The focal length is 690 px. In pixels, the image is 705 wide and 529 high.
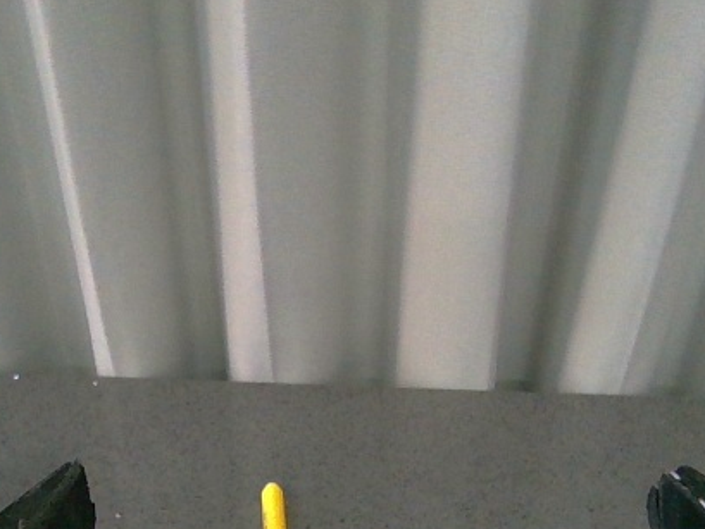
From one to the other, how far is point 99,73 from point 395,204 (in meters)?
0.262

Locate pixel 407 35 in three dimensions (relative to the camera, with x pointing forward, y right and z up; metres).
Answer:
(0.541, 0.041, 0.172)

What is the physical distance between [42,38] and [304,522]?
1.325ft

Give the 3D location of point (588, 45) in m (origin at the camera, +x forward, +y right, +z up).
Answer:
(0.566, 0.183, 0.170)

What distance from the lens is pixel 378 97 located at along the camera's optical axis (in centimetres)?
57.5

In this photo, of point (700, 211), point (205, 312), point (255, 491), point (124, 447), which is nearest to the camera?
point (255, 491)

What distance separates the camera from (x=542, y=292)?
656 millimetres

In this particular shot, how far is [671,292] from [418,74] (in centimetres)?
30.0

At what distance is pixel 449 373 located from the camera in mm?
652

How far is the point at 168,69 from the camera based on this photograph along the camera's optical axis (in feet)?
1.868

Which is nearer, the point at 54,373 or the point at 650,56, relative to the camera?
the point at 650,56

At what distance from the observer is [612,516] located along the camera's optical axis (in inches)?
19.50

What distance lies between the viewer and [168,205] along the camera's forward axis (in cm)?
61.2

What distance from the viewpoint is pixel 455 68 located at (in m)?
0.535

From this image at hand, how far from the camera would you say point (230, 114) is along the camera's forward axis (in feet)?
1.782

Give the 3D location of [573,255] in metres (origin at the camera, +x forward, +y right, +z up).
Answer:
(0.629, 0.196, 0.007)

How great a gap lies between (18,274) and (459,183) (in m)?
0.425

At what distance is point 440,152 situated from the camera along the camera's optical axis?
56.4cm

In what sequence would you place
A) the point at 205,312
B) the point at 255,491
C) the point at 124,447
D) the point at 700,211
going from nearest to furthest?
the point at 255,491 < the point at 124,447 < the point at 700,211 < the point at 205,312

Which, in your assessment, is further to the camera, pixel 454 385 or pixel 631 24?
pixel 454 385

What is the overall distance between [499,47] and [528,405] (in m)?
0.309

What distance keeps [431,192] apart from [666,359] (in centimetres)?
29.8

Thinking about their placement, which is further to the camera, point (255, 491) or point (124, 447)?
point (124, 447)
